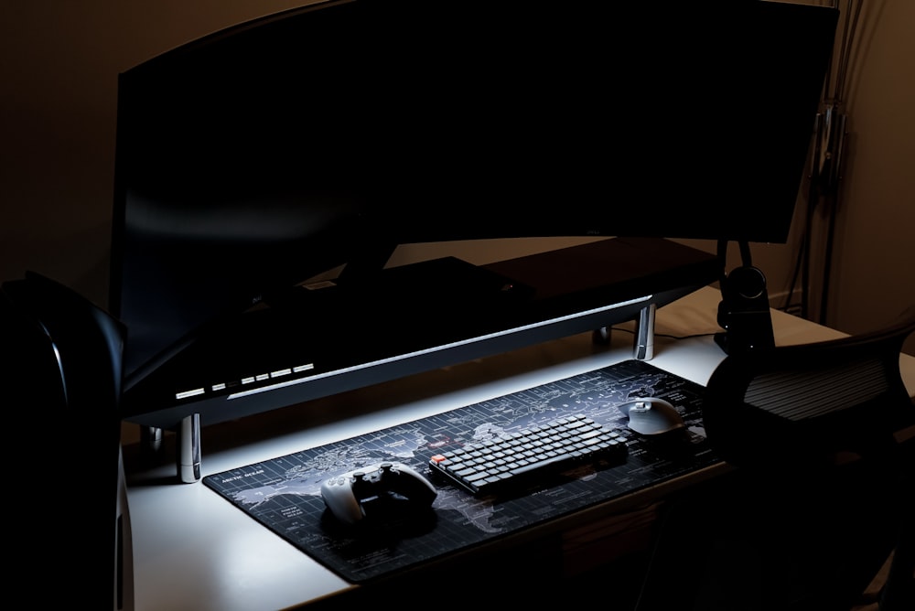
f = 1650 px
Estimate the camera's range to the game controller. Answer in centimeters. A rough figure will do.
229 cm
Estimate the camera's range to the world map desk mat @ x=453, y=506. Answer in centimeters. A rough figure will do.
234 cm
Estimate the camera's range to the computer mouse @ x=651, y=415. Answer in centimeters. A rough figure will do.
255 cm
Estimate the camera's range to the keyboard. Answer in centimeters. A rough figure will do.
244 cm
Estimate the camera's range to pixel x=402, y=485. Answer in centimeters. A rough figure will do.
230 cm
